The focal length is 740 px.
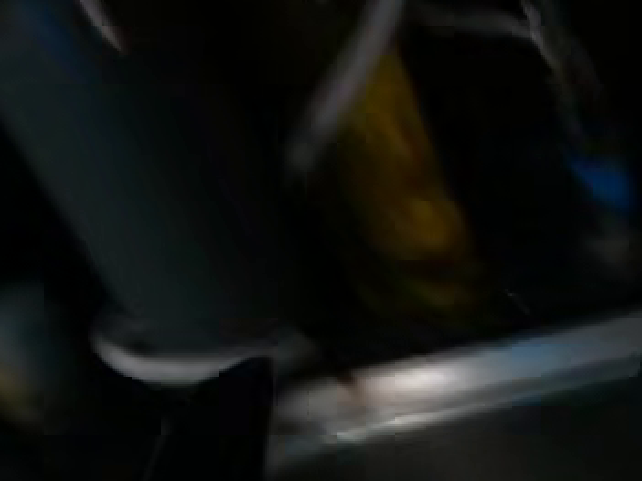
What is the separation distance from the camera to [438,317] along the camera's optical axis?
0.402 metres

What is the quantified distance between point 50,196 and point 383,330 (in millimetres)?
194

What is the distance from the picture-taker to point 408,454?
1.228 feet

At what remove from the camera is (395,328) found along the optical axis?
15.90 inches

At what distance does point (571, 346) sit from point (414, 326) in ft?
0.303

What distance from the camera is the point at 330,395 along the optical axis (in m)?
0.387

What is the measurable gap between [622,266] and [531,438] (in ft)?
0.364

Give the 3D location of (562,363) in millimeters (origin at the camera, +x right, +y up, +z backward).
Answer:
(115, -58, -339)

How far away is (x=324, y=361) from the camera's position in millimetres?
400

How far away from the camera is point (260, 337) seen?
417mm

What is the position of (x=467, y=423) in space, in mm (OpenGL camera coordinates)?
(73, -92, -362)

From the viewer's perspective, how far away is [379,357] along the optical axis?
0.382 meters

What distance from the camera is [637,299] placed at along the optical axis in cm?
33.3

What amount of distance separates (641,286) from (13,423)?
35.9cm

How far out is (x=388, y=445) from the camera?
0.378 m

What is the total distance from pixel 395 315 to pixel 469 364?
0.073 m

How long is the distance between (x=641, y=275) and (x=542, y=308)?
0.169 feet

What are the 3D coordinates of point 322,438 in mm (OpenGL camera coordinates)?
(1, -105, -388)
